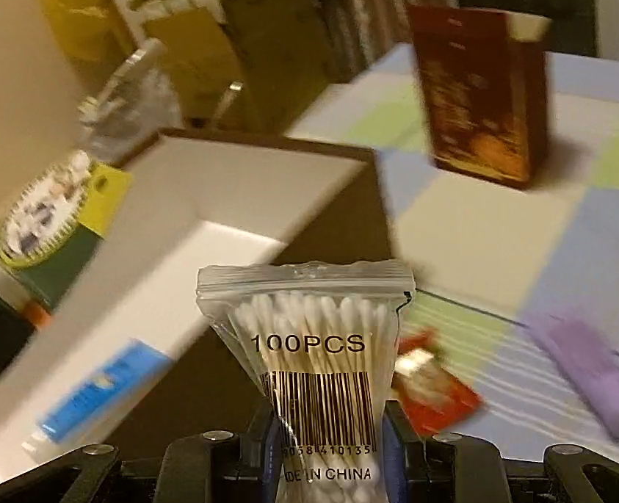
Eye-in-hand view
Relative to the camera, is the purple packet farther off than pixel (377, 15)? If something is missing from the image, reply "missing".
No
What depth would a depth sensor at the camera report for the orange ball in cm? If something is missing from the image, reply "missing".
missing
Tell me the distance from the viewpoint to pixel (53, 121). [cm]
Around 163.6 centimetres
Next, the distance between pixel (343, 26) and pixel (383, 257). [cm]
Around 149.2 centimetres
